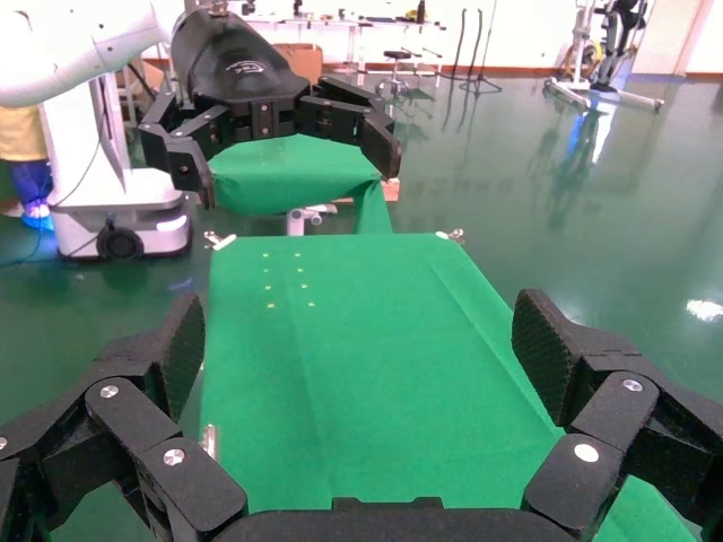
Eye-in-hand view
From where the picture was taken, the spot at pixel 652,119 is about 4.1m away.
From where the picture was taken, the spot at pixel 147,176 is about 2.1m away.
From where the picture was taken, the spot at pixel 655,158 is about 3.4m away.
